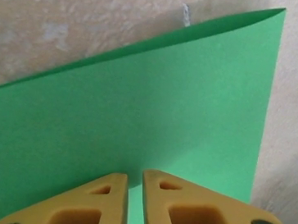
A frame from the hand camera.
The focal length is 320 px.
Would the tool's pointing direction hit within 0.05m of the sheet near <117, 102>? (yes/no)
Yes
